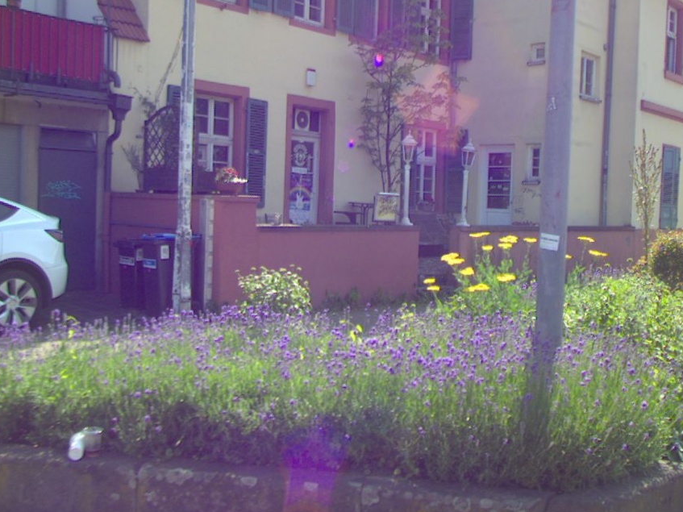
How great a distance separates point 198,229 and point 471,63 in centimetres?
1002

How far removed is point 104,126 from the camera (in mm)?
11932

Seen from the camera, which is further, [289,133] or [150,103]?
[289,133]

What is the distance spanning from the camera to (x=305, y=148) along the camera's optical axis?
50.8 ft

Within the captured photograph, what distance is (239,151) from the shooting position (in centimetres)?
1400

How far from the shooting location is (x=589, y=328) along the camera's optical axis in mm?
4472

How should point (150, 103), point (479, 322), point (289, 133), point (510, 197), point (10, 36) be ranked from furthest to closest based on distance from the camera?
1. point (510, 197)
2. point (289, 133)
3. point (150, 103)
4. point (10, 36)
5. point (479, 322)

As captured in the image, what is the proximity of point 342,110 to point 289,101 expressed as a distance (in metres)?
1.49

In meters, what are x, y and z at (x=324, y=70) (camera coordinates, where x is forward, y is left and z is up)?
(15.47, 0.34, 3.48)

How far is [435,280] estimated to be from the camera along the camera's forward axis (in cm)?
545

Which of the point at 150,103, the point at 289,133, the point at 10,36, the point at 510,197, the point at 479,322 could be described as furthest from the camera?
the point at 510,197

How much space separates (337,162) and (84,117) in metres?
5.62

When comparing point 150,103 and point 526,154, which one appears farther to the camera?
point 526,154

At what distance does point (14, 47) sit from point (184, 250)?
147 inches

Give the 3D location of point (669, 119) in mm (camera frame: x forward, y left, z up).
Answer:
(19912, -8060, 3250)

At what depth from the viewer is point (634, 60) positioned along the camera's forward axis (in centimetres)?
1838

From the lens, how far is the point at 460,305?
5532mm

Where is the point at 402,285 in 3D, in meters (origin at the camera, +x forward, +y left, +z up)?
(12.83, -0.97, -0.43)

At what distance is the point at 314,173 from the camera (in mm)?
15723

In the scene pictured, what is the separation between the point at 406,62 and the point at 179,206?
271 inches

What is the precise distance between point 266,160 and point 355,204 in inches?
101

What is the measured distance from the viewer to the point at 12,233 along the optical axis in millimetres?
8658

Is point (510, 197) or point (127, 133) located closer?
point (127, 133)
